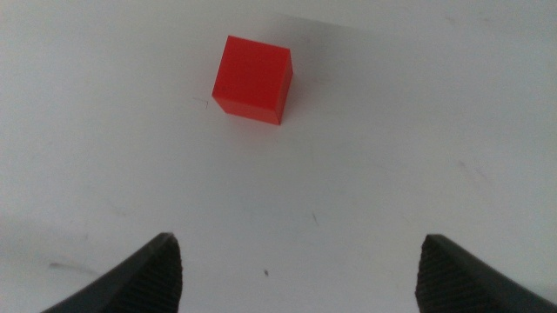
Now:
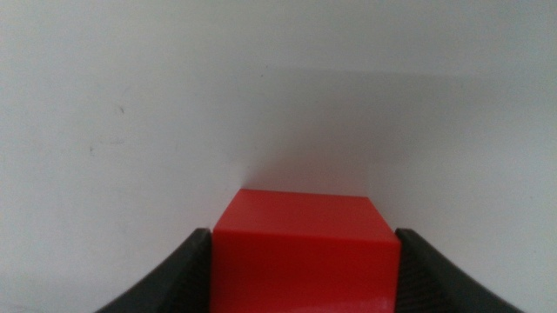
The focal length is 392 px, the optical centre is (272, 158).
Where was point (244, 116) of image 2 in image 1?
[104, 169]
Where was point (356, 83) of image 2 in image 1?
[151, 165]
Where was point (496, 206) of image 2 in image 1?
[198, 227]
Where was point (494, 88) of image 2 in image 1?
[205, 176]
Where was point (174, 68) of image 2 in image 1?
[82, 145]
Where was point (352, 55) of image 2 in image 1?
[152, 153]
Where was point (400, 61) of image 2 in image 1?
[170, 159]
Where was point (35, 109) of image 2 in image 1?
[24, 152]
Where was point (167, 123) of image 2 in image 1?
[73, 167]
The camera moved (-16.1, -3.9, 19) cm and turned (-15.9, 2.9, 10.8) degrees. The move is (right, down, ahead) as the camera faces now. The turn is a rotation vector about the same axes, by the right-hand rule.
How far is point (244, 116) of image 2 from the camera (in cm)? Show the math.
In image 1: (104, 169)
Lens distortion: small
Without the rotation = (104, 169) rotated by (15.9, -2.9, -10.8) degrees = (71, 93)
Shift in x = 71 - 244 = -173 px
Pixels from centre = 71 - 272 = -201 px
Depth = (focal length * move right - pixels from centre * move ahead) / shift = (392 * (-16.1) - (-201) * 19) / (-173) = (-6311.2 - (-3819)) / (-173) = -2492.2 / (-173) = 14.4 cm
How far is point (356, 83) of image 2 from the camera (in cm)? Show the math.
In image 1: (151, 165)
Lens distortion: small
Without the rotation = (151, 165) rotated by (15.9, -2.9, -10.8) degrees = (118, 80)
Shift in x = 118 - 356 = -238 px
Pixels from centre = 118 - 272 = -154 px
Depth = (focal length * move right - pixels from centre * move ahead) / shift = (392 * (-16.1) - (-154) * 19) / (-238) = (-6311.2 - (-2926)) / (-238) = -3385.2 / (-238) = 14.2 cm
